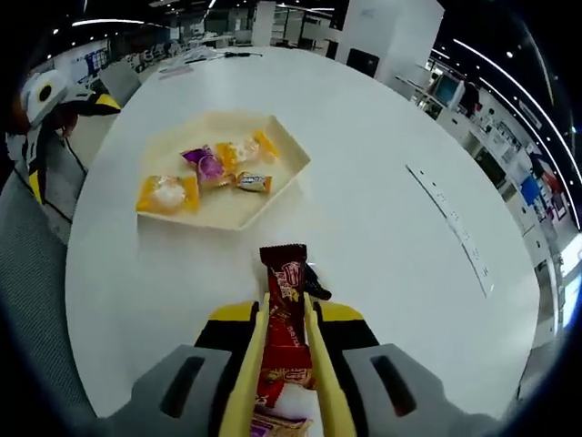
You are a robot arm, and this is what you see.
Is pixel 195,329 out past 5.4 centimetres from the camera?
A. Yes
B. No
A.

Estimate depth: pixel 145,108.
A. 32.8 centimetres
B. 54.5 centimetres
A.

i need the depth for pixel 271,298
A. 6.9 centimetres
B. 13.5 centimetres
B.

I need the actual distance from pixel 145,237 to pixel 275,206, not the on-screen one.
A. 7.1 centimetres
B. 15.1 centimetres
B.

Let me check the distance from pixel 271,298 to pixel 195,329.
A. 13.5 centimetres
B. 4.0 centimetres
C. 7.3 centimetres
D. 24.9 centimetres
C.

